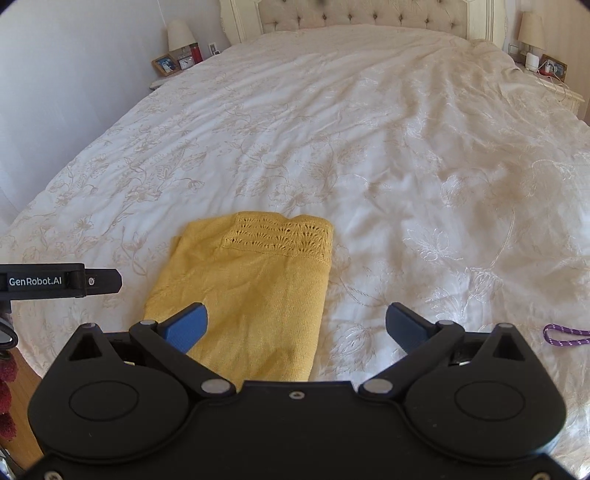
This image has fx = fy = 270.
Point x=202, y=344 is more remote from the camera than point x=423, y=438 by 211mm.
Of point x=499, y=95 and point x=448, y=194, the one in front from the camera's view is point x=448, y=194.
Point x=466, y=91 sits 560mm from the camera.
